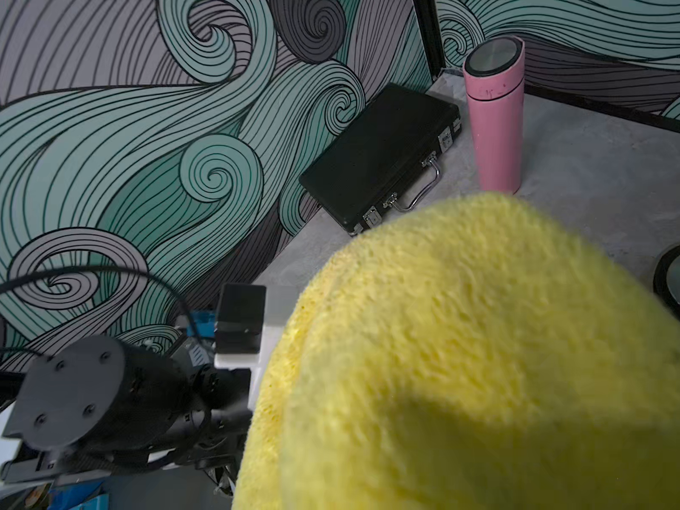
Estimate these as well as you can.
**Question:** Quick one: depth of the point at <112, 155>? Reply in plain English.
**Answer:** Its depth is about 47.1 cm.

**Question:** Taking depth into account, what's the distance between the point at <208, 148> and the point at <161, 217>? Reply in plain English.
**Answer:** About 15.0 cm.

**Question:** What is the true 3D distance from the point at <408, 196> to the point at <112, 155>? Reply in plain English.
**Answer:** Around 50.5 cm.

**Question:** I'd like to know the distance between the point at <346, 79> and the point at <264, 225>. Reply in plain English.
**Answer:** I get 35.1 cm.

